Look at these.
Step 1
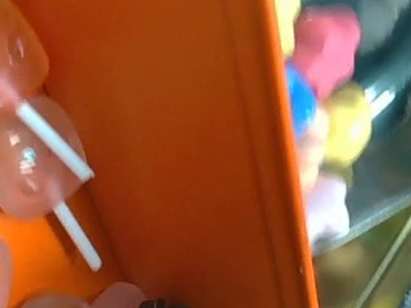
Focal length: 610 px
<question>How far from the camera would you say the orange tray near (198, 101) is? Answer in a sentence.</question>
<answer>The distance between the camera and the orange tray near (198, 101) comes out to 10.4 cm.</answer>
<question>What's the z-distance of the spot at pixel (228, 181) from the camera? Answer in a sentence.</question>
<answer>The picture puts the spot at pixel (228, 181) at a depth of 11.0 cm.</answer>
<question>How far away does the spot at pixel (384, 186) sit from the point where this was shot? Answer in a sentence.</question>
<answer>Relative to the camera, the spot at pixel (384, 186) sits at a depth of 20.5 cm.</answer>
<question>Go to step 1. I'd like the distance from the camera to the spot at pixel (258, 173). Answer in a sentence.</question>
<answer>In camera coordinates, the spot at pixel (258, 173) has a depth of 10.4 cm.</answer>
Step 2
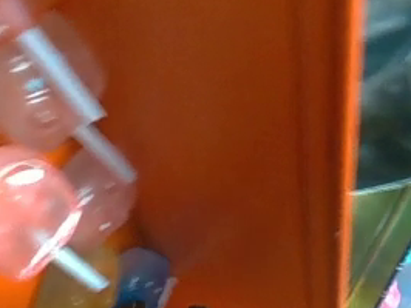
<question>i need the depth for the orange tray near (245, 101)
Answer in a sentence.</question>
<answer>The orange tray near (245, 101) appears at a camera distance of 11.2 cm.</answer>
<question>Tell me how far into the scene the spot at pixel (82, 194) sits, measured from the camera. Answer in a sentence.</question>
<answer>The distance from the camera to the spot at pixel (82, 194) is 12.4 cm.</answer>
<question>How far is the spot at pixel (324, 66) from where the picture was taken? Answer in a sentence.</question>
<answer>The spot at pixel (324, 66) appears at a camera distance of 10.1 cm.</answer>
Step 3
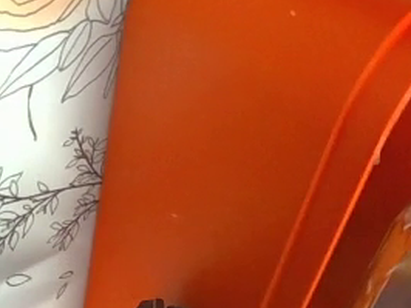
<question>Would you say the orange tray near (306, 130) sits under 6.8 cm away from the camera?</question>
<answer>no</answer>
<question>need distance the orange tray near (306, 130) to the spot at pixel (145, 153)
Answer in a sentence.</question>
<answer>A straight line from the orange tray near (306, 130) to the spot at pixel (145, 153) would be 4.4 cm long.</answer>
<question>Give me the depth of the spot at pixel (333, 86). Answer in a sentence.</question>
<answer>Measured from the camera, the spot at pixel (333, 86) is 10.1 cm away.</answer>
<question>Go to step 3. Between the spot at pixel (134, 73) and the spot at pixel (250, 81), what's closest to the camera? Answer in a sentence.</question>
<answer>Of the spot at pixel (134, 73) and the spot at pixel (250, 81), the lower depth value goes to the spot at pixel (250, 81).</answer>
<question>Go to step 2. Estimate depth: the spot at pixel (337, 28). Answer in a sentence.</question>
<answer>From the lens, the spot at pixel (337, 28) is about 9.6 cm away.</answer>
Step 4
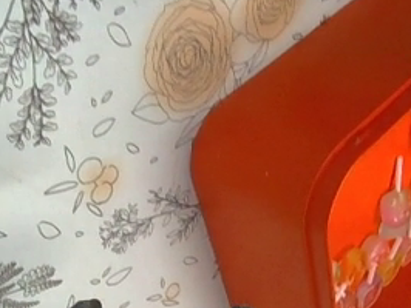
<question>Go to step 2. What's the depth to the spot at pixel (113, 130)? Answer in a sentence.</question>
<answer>Measured from the camera, the spot at pixel (113, 130) is 13.0 cm away.</answer>
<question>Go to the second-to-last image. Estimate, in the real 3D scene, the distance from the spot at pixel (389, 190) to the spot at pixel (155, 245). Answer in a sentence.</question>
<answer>From the spot at pixel (389, 190) to the spot at pixel (155, 245) it is 17.8 cm.</answer>
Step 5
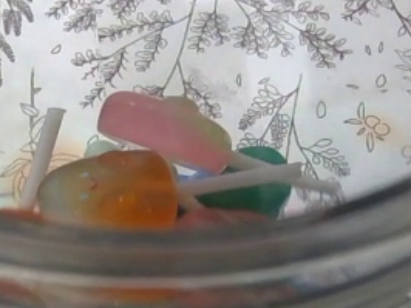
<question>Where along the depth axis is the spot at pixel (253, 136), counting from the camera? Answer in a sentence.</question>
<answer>The distance between the camera and the spot at pixel (253, 136) comes out to 18.5 cm.</answer>
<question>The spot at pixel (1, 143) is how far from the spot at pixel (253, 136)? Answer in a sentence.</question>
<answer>The segment joining the spot at pixel (253, 136) and the spot at pixel (1, 143) has a length of 7.5 cm.</answer>
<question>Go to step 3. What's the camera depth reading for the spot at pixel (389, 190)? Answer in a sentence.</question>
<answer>The distance between the camera and the spot at pixel (389, 190) comes out to 29.1 cm.</answer>
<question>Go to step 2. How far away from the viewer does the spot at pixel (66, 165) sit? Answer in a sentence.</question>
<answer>Seen from the camera, the spot at pixel (66, 165) lies at a depth of 12.1 cm.</answer>
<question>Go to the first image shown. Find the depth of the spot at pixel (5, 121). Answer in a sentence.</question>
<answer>The camera is separated from the spot at pixel (5, 121) by 11.6 cm.</answer>
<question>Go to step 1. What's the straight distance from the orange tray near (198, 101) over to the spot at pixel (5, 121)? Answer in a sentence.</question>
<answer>The direct distance between the orange tray near (198, 101) and the spot at pixel (5, 121) works out to 3.9 cm.</answer>
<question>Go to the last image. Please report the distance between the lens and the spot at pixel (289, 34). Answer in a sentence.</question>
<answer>The estimated depth of the spot at pixel (289, 34) from the camera is 21.1 cm.</answer>
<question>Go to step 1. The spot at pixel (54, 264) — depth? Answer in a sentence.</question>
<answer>Seen from the camera, the spot at pixel (54, 264) lies at a depth of 13.5 cm.</answer>
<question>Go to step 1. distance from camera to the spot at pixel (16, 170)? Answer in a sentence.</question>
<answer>Looking through the camera, the spot at pixel (16, 170) is about 11.8 cm away.</answer>
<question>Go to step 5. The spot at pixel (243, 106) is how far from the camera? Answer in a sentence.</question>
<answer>The spot at pixel (243, 106) lies at roughly 19.2 cm from the camera.</answer>
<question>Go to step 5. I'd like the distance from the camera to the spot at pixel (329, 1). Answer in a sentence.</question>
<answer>The spot at pixel (329, 1) appears at a camera distance of 22.2 cm.</answer>
